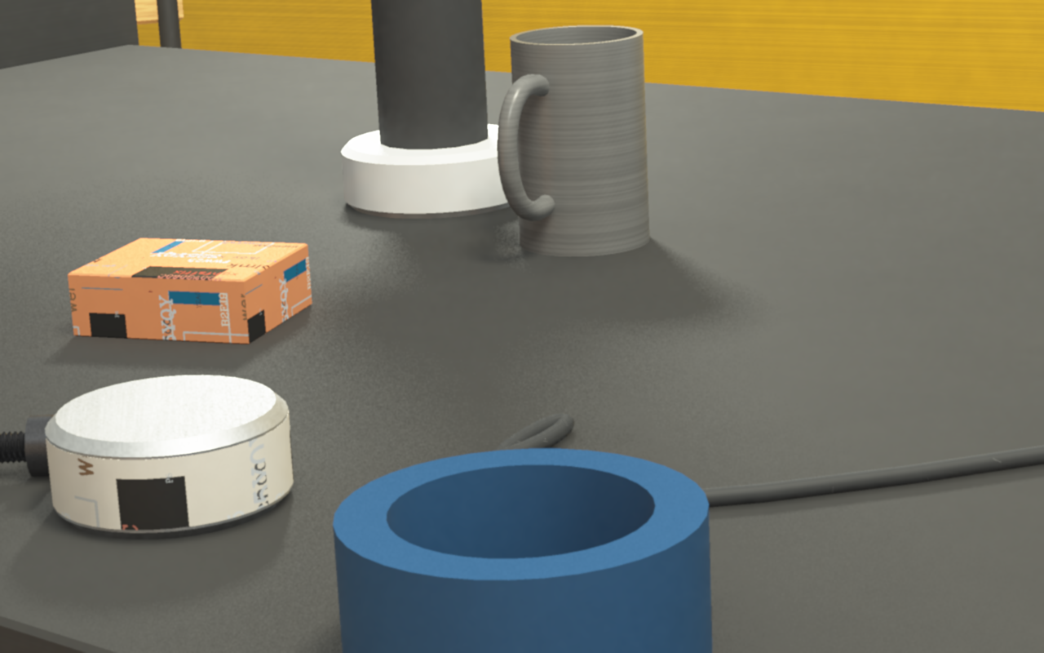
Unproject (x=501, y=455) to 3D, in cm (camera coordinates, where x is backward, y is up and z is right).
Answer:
(-66.9, -3.9, -0.6)

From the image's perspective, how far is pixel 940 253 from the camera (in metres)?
1.08

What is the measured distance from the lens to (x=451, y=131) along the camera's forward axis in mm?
1221

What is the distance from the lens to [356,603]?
602 mm

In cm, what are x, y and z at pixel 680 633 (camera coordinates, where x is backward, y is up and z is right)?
(-59.9, -8.3, 4.3)

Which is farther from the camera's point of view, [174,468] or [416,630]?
[174,468]

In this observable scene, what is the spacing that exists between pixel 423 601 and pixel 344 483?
0.22 m

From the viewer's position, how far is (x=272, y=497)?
0.77m

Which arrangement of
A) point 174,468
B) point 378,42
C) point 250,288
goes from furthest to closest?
point 378,42
point 250,288
point 174,468

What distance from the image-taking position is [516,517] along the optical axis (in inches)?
26.13

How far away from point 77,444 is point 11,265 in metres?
0.43

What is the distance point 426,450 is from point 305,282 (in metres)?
0.23

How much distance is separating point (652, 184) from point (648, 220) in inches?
5.64

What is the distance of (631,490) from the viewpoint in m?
0.64

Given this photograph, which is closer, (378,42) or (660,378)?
(660,378)

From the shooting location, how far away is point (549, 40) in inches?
45.05

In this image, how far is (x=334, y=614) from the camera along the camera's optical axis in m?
0.68
